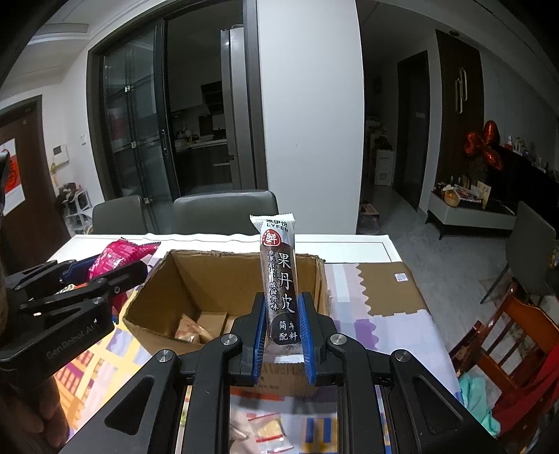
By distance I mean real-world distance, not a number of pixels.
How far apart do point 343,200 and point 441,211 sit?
126.8cm

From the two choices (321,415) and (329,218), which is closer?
(321,415)

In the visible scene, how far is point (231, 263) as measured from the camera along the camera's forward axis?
30.3 centimetres

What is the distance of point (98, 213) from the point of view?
76.1 centimetres

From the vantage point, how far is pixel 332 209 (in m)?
1.39

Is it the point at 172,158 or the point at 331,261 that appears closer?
the point at 331,261

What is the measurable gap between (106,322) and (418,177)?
301.1 cm

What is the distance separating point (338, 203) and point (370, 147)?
2.39 metres

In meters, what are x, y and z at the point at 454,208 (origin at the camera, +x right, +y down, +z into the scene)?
(1.653, -0.308, 1.583)

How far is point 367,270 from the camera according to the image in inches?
18.73

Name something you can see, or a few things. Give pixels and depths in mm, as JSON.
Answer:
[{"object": "open cardboard box", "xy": [224, 279], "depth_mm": 323}, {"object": "upright dark snack bar", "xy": [281, 279], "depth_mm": 120}]

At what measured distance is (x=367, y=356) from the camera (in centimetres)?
6.7

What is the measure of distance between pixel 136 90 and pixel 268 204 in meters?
1.57

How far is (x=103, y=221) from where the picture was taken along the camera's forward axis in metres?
0.76

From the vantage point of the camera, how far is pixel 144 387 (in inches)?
1.90

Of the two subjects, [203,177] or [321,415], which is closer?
[321,415]

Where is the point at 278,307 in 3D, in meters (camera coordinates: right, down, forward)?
(-0.002, 0.035, 0.109)

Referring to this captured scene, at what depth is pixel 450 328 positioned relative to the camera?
39.07 inches
